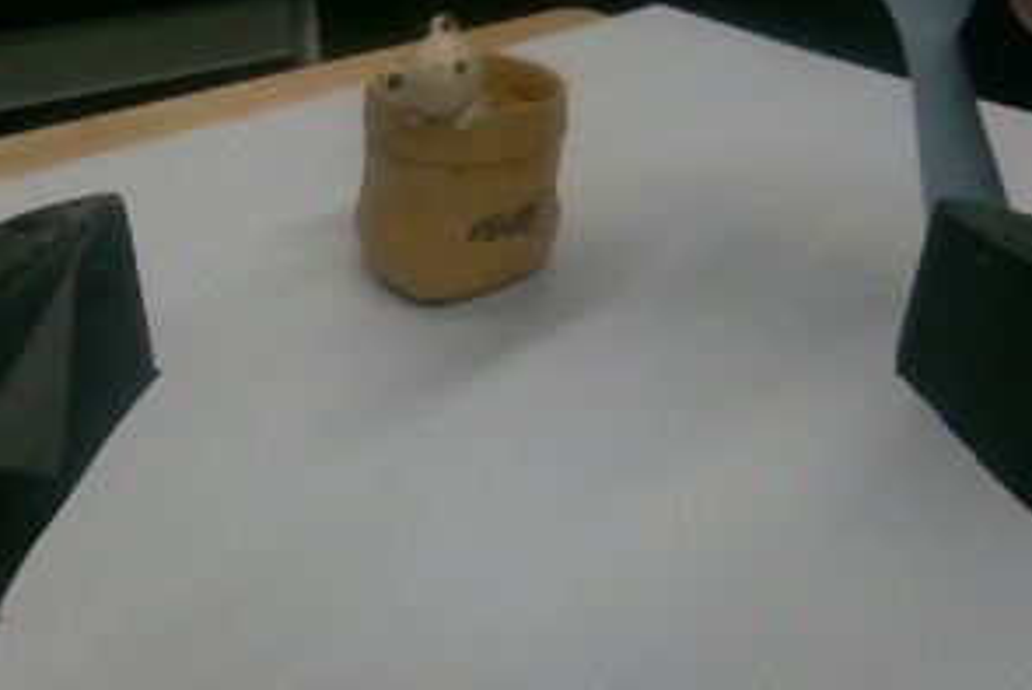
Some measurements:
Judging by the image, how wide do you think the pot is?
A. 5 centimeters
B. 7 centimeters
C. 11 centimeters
B
